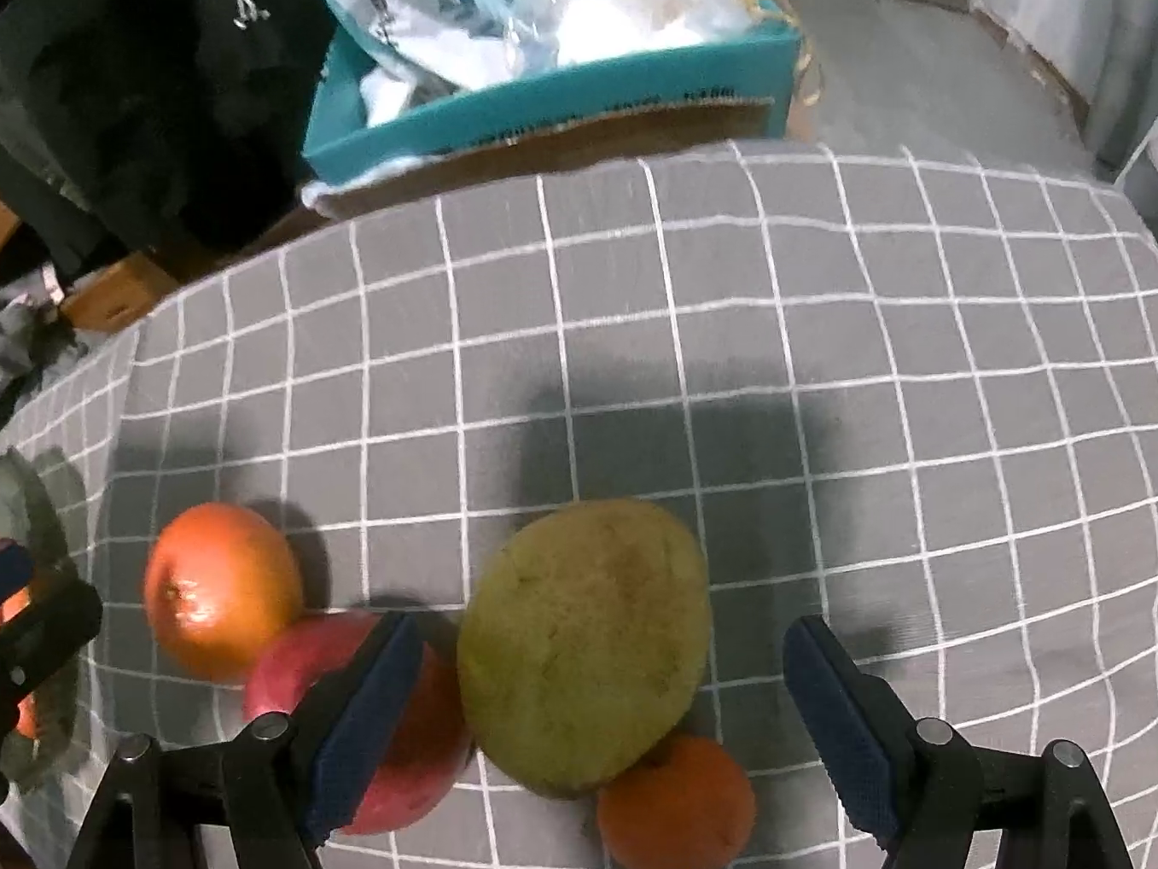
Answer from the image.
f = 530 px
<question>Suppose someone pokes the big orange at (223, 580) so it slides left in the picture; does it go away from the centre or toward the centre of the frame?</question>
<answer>Away from the centre.</answer>
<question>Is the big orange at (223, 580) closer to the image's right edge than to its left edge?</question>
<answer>No.</answer>
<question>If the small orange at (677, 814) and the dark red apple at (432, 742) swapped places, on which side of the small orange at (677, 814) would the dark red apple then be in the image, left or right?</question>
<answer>Right.</answer>
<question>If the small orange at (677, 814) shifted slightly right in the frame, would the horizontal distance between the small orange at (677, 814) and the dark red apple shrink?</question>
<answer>No.</answer>
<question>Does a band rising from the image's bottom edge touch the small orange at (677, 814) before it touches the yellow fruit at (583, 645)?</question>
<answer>Yes.</answer>
